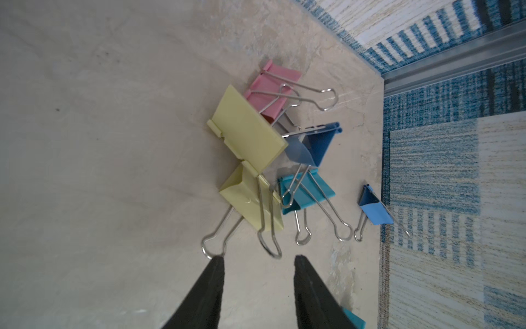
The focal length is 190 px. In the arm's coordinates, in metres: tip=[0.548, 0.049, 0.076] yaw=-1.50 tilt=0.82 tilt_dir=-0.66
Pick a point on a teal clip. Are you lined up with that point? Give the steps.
Teal clip: pixel (307, 190)
Where the gripper would land if lowered vertically: (217, 241)
Offset right in the picture ≈ 0.076 m
Offset up in the picture ≈ 0.036 m
Picture right, in the arm's axes = (cos(yaw), sin(yaw)) = (cos(-1.50), sin(-1.50)) = (0.071, -0.997)
Picture up, in the arm's axes = (-sin(yaw), cos(yaw)) = (0.997, 0.071)
Move = offset right × picture right + offset up × picture up = 0.076 × (0.071, -0.997) + 0.036 × (0.997, 0.071) = (0.041, -0.073) m
Goal = tip + move = (0.548, 0.049) + (0.041, -0.073) = (0.589, -0.024) m
Distance to move = √(0.041² + (-0.073)²) = 0.084 m
Lined up (within 0.02 m)? 0.084 ≥ 0.02, so no
